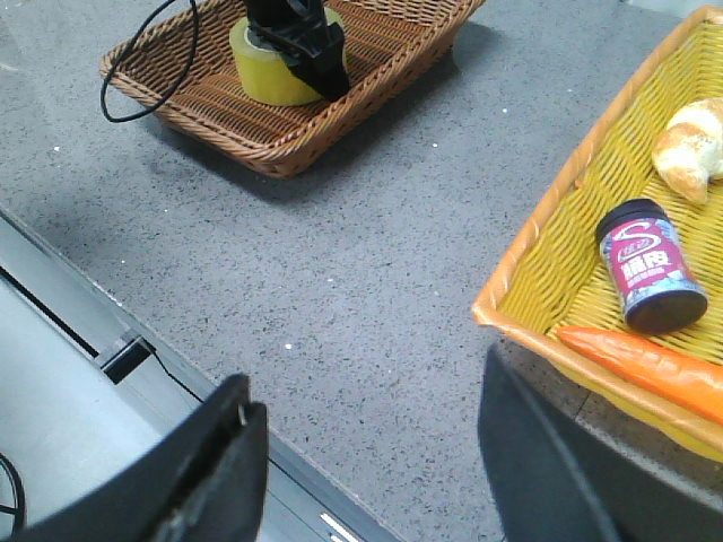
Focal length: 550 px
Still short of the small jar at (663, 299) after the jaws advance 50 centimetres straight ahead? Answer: No.
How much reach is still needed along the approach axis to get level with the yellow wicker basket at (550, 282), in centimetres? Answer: 23.8
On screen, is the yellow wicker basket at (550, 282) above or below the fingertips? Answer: Above.
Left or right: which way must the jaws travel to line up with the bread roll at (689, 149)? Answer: right
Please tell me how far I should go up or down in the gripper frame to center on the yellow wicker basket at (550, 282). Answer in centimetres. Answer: down 7.2
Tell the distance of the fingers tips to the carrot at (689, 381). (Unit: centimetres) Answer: 26.4
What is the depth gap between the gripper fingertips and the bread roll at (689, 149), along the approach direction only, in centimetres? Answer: 32.3
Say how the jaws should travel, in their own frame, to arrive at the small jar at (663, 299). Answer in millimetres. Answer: right 177, down 69, forward 207
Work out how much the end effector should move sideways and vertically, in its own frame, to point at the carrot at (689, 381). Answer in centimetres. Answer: right 17.8, down 10.0
